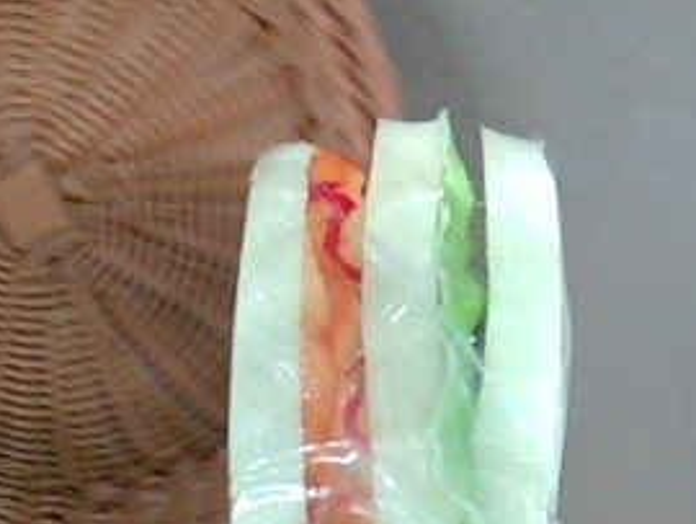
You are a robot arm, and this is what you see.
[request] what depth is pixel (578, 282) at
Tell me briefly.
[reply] The camera's distance to pixel (578, 282) comes out to 14.3in.
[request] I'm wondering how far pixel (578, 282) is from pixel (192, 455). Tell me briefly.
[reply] Going straight from pixel (192, 455) to pixel (578, 282) covers 6.2in.
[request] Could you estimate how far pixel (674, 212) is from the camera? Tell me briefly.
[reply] Pixel (674, 212) has a depth from the camera of 13.9in.
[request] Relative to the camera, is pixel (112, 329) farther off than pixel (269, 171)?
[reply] Yes
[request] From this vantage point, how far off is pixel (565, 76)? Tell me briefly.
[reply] In camera coordinates, pixel (565, 76) has a depth of 14.1in.
